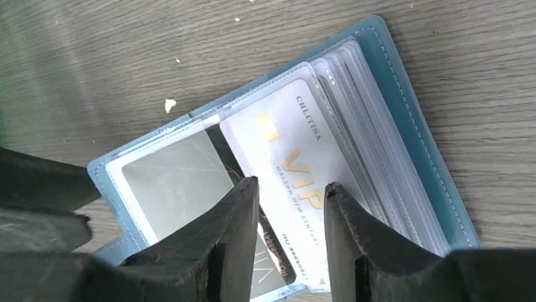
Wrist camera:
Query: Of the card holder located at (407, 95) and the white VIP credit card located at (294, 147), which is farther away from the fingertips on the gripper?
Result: card holder
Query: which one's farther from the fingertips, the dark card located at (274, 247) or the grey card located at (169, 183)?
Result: grey card
